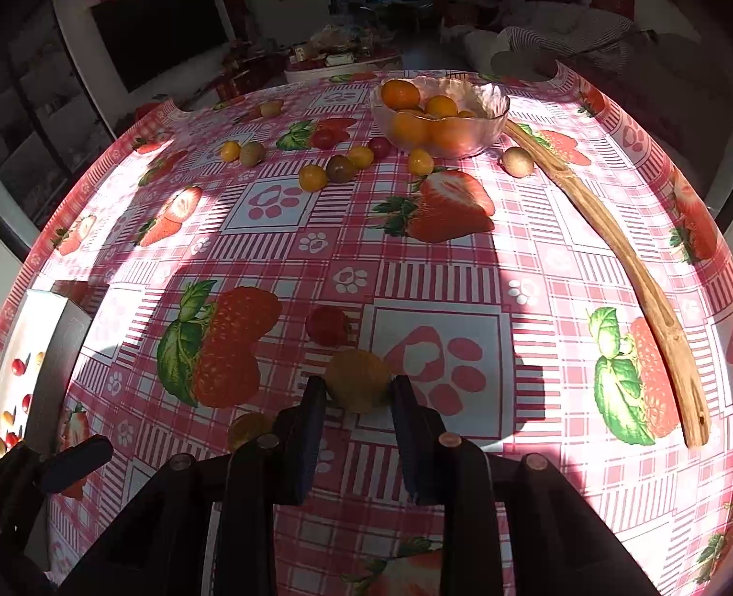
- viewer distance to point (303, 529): 0.095 meters
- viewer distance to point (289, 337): 0.148 meters
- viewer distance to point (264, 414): 0.125 meters
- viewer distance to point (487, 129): 0.181 meters
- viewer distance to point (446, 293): 0.151 meters
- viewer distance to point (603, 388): 0.108 meters
